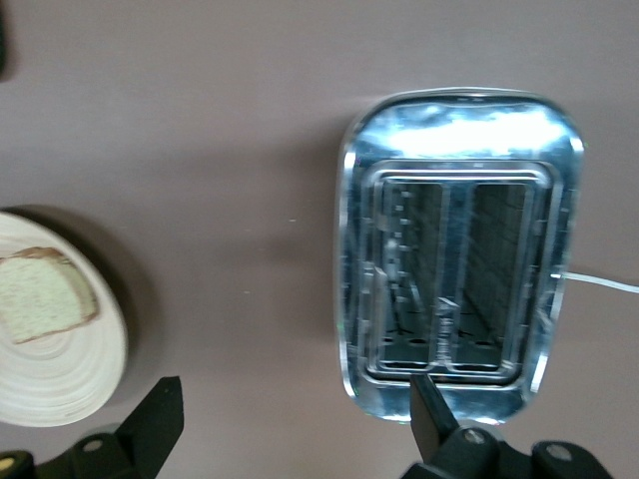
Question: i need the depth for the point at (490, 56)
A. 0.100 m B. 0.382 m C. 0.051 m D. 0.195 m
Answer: B.

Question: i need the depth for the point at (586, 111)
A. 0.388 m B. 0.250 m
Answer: A.

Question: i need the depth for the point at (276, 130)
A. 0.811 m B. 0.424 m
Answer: B.

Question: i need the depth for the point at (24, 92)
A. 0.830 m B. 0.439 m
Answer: B.

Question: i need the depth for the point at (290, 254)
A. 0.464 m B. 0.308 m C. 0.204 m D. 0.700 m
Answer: A.

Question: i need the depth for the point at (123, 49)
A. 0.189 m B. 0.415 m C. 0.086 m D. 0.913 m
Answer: B.

